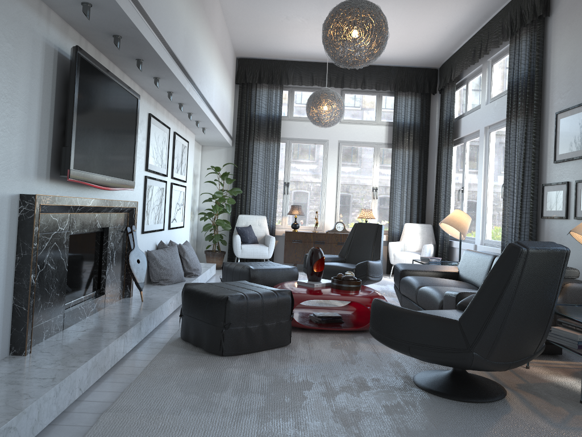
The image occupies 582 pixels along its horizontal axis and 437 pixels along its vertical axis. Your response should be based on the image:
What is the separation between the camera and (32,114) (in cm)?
248

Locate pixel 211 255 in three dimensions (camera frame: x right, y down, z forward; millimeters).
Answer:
(-1159, 831, 7363)

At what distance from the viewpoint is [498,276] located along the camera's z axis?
7.45 feet

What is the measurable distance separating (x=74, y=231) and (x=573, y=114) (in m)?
4.06

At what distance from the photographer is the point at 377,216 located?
26.5ft

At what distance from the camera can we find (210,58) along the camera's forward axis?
5416mm

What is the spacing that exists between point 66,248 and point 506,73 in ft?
16.9

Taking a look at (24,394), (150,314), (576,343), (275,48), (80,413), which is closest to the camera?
(24,394)

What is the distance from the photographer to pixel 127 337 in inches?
116

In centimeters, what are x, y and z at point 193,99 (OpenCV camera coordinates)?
(-90, -91, 466)

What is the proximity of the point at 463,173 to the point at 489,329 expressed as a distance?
5.10 m

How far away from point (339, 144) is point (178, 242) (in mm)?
3205

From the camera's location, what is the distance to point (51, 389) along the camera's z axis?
6.51ft

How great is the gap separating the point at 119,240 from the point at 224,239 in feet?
13.9

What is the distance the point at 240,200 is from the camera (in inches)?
310

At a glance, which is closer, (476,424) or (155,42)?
(476,424)

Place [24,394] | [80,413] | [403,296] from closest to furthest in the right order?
[24,394], [80,413], [403,296]

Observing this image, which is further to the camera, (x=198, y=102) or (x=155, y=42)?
(x=198, y=102)

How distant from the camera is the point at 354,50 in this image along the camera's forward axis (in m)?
3.66

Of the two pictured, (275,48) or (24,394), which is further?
(275,48)

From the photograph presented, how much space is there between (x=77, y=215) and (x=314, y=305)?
8.39 ft

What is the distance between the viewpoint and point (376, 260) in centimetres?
527

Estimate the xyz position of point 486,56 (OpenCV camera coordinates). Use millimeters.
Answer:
(2471, -1791, 6373)
